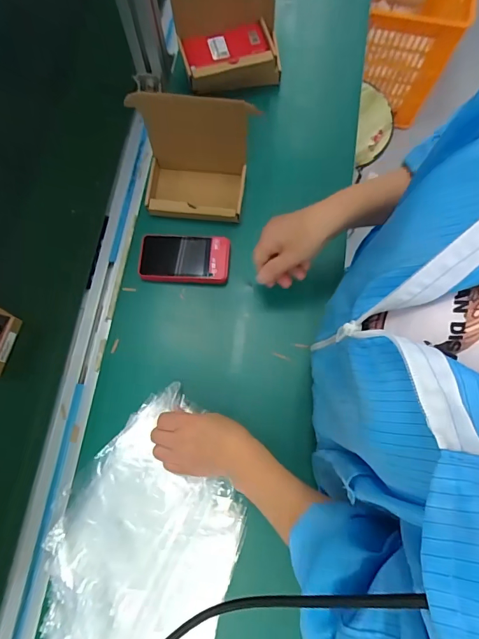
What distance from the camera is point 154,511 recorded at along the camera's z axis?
1.506 feet

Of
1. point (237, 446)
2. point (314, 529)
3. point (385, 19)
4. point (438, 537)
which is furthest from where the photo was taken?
point (385, 19)

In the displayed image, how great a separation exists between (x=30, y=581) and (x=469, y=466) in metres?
0.505

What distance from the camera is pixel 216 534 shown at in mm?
456

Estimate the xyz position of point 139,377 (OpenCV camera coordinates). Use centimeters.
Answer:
(-13.0, 7.6, 51.1)

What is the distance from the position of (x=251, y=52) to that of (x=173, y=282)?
1.217 ft

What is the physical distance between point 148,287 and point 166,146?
19.8cm

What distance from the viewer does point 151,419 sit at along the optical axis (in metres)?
0.489

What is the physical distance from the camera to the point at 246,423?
0.499m

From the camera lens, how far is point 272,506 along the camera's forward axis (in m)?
0.385

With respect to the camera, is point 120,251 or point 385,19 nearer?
point 120,251

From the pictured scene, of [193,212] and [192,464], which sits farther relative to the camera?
[193,212]

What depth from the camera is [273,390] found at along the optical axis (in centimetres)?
51.6

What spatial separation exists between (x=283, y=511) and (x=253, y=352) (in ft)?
0.693

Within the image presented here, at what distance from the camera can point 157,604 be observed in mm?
435

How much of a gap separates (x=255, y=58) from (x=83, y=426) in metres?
0.579

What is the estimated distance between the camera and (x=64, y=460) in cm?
47.7

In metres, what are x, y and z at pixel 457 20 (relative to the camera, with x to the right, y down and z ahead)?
(0.736, -1.012, 1.329)

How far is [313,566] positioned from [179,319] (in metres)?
0.335

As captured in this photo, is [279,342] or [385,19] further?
[385,19]

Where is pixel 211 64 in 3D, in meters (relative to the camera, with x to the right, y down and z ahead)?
(-0.042, -0.391, 0.602)

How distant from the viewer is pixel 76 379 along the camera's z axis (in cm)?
51.4

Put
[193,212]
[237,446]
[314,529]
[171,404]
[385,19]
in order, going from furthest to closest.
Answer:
[385,19] > [193,212] > [171,404] > [237,446] > [314,529]
